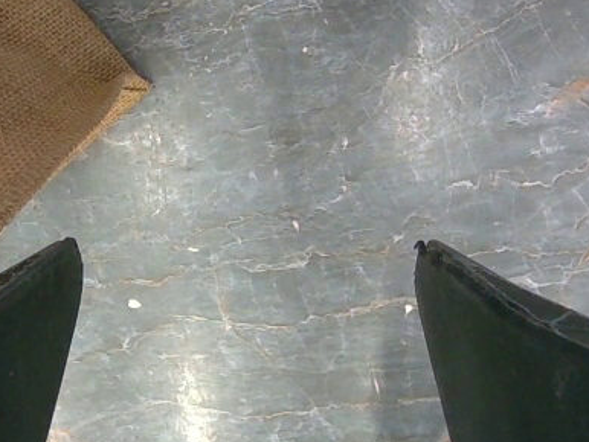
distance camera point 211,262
0.33 metres.

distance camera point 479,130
0.29 metres.

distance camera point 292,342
0.35 metres.

